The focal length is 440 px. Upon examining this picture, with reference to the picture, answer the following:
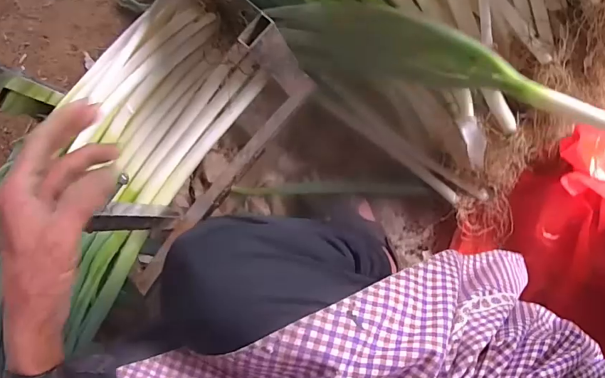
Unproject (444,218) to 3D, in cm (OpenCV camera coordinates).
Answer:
(24.9, 5.4, 74.5)

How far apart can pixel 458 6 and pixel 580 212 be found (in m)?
0.424

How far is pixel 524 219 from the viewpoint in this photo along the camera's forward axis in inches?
27.10

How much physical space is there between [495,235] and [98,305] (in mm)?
684

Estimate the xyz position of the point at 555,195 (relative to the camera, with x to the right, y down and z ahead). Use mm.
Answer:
(435, 11, 667)

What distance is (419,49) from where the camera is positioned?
20.18 inches

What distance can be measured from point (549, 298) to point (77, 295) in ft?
2.675

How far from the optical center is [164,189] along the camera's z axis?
633 mm

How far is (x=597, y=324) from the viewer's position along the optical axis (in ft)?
2.264

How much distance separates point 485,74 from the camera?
0.453m

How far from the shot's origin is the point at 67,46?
100.1 cm

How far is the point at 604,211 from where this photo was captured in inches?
24.23

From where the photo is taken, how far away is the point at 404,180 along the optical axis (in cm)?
78.4

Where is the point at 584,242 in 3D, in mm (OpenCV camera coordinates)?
(481, 96, 638)

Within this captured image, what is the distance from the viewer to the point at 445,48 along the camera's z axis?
47.8 centimetres
